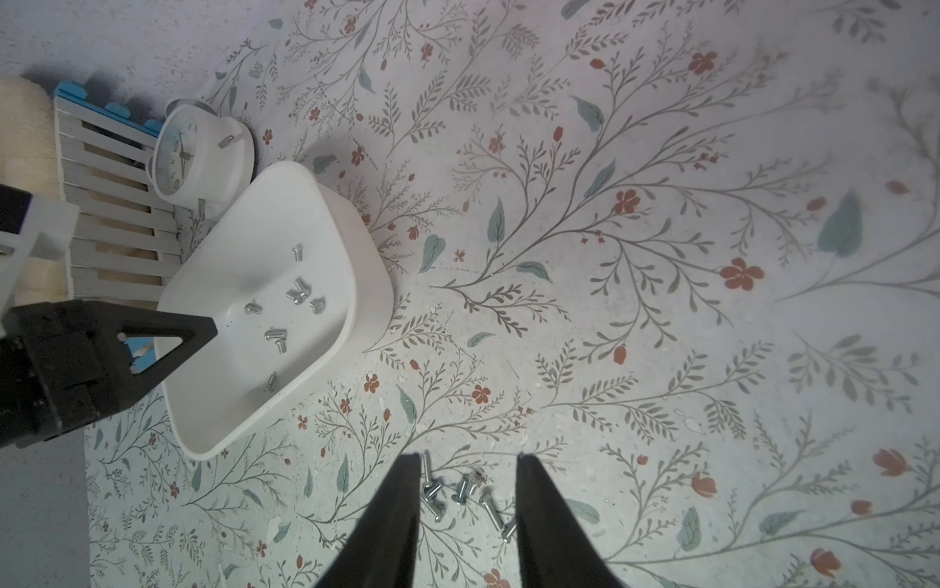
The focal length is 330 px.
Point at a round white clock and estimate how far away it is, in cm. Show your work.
Location: (200, 164)
Edge pixels: (182, 206), (219, 117)
Size in the image = sqrt((219 - 182)^2 + (206 - 117)^2) = 96 px
True size ≈ 9.8 cm
Depth = focal length * true size / size in the image = 330 * 9.8 / 96 = 33.7 cm
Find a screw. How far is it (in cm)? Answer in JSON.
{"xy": [487, 497], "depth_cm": 24.0}
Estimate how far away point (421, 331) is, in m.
0.277
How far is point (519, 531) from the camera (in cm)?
9.0
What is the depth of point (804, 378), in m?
0.177
